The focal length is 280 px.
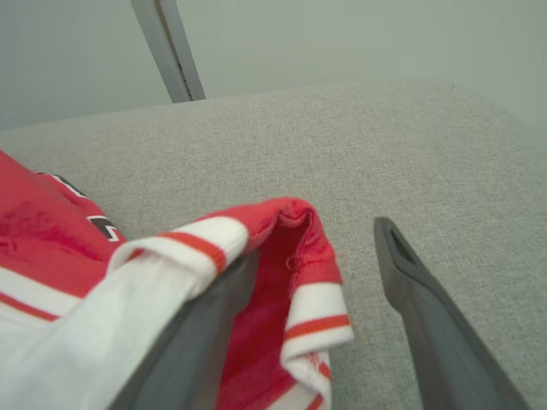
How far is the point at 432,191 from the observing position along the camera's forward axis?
18.4 centimetres

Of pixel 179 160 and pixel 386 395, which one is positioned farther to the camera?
pixel 179 160

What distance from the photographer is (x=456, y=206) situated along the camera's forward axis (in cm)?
17.3

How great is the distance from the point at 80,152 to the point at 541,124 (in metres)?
1.02

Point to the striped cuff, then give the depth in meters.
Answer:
(205, 238), 0.077 meters

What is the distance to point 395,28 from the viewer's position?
1.769ft

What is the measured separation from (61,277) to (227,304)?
3.67 inches

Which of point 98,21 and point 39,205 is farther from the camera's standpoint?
point 98,21

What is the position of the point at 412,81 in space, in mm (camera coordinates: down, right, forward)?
(-150, 168, 320)

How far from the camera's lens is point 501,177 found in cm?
18.6

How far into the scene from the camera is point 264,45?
0.56m

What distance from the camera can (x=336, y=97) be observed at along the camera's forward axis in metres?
0.30

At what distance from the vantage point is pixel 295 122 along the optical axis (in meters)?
0.27

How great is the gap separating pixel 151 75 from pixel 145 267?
635 mm

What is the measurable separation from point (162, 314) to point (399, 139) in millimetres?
228

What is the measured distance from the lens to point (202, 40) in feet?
1.83

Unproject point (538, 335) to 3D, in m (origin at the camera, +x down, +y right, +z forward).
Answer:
(0.062, 0.123, 0.114)

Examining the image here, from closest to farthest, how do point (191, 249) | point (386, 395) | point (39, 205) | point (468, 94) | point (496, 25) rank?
point (191, 249), point (386, 395), point (39, 205), point (468, 94), point (496, 25)
